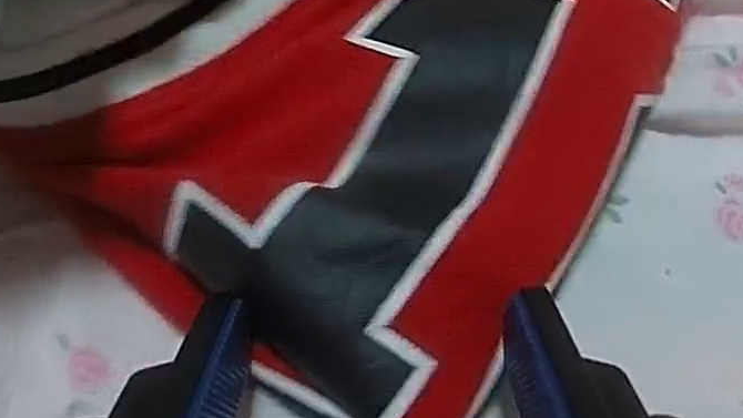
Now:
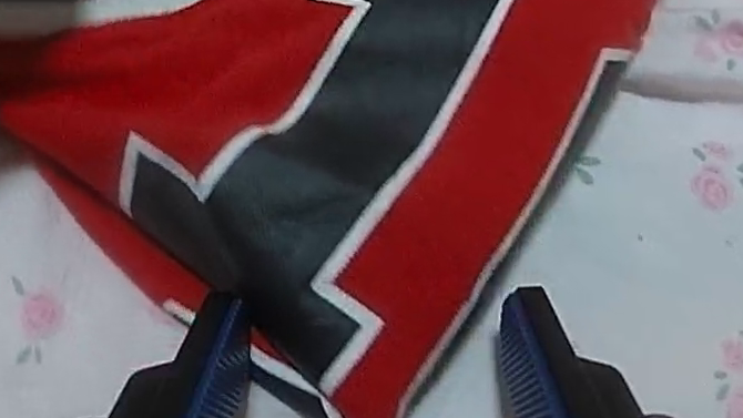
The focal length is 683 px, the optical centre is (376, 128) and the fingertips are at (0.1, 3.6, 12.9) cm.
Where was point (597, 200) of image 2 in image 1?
[625, 236]
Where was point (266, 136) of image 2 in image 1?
[319, 189]
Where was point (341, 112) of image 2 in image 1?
[390, 161]
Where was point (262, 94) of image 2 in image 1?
[311, 146]
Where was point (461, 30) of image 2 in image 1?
[500, 75]
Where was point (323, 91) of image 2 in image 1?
[374, 145]
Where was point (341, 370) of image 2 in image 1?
[396, 413]
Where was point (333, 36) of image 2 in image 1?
[379, 88]
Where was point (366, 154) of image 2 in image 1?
[414, 199]
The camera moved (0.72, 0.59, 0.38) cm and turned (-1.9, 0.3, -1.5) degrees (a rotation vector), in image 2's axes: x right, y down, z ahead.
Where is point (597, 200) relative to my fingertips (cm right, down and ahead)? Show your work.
Same point in image 1: (625, 236)
Lens distortion: too large to triangulate
Estimated depth ≈ 14.9 cm
Right of the camera ≈ 5.0 cm
Down from the camera ≈ 1.6 cm
Offset = (right, down, depth) - fingertips = (5.0, 1.6, 14.9) - (0.1, 3.6, 12.9) = (4.9, -2.0, 2.0) cm
Between the fingers? no
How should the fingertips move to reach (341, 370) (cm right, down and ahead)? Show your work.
Same point in image 1: (396, 413)
Lens distortion: large, but it mostly cancels out here
Without the rotation = (396, 413) rotated by (1.9, -0.3, 1.5) degrees = (385, 387)
Shift in x = 385 - 341 = 44 px
Pixels from centre = 385 - 376 = 9 px
Depth = (focal length × move right - pixels from centre × move ahead) / shift = (683 × 0.72 - 9 × 0.38) / 44 = (491.76 - 3.42) / 44 = 488.34 / 44 = 11.1 cm
Right of the camera ≈ -0.6 cm
Down from the camera ≈ 4.1 cm
Offset = (right, down, depth) - fingertips = (-0.6, 4.1, 11.1) - (0.1, 3.6, 12.9) = (-0.7, 0.5, -1.8) cm
Between the fingers? yes
